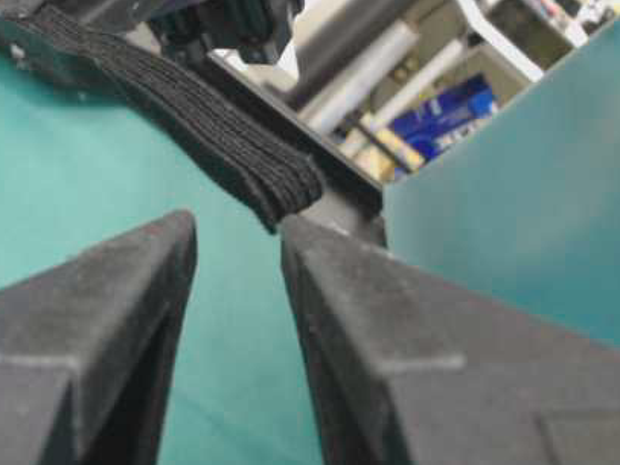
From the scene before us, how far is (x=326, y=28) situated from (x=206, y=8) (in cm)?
303.4

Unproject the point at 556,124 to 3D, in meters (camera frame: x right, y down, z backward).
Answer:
(0.206, -0.090, -0.831)

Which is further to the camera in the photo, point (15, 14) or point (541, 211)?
point (541, 211)

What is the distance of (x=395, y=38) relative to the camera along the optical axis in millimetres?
3406

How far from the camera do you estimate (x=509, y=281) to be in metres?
0.745

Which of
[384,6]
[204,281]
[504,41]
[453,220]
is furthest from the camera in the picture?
[384,6]

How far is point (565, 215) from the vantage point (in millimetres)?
743

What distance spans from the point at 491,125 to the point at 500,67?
7.991ft

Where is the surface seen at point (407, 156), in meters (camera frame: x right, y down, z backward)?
(0.319, -0.250, -3.246)

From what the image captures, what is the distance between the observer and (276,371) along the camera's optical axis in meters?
0.640

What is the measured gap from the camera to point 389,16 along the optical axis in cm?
329.9

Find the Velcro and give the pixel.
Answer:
(198, 124)

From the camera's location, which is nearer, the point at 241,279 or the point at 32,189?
the point at 32,189

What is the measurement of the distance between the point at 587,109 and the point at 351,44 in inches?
101.41

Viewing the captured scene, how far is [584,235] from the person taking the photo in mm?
712

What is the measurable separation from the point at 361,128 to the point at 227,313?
2539mm

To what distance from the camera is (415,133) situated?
3353 millimetres

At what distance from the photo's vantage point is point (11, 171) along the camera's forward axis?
0.563 metres
